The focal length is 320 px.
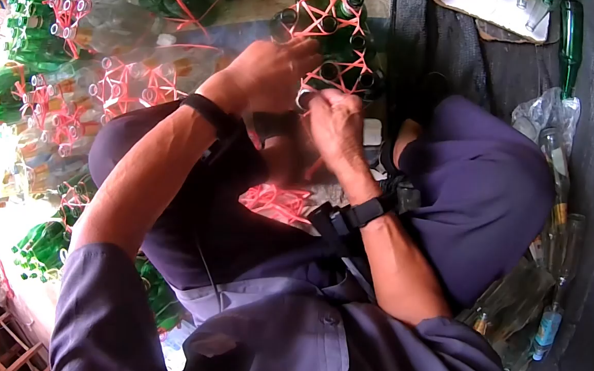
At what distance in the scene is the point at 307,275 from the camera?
16.63 inches

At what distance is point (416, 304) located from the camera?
327 mm

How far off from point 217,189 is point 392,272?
25.4 centimetres

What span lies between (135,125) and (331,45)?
1.295ft

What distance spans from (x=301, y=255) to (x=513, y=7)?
722mm

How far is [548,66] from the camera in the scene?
0.57 metres

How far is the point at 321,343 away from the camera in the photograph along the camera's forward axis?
26.6 centimetres

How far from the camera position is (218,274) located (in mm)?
423

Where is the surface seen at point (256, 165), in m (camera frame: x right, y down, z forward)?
(-0.076, -0.037, 0.588)

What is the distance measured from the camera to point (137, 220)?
27.4cm

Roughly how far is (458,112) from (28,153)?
3.361 feet

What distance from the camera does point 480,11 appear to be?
0.57 m

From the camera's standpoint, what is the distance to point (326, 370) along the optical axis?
0.758 feet

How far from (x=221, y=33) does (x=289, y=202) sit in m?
0.45

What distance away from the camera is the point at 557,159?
1.896ft

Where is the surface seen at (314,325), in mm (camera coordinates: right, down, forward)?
(19, 146, 305)

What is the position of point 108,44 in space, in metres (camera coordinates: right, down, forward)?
(-0.446, -0.325, 0.597)
